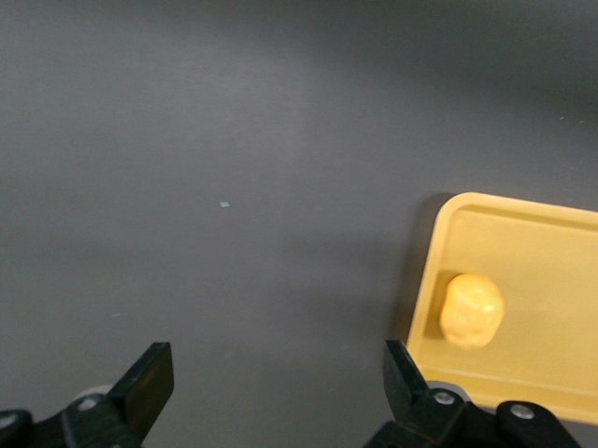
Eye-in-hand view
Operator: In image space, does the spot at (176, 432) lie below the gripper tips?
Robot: yes
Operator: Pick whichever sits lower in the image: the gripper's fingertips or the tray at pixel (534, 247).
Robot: the gripper's fingertips
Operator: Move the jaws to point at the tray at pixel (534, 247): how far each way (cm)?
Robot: right 29.7, up 1.3
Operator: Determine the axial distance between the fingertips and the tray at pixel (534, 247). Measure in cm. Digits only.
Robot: 28.1
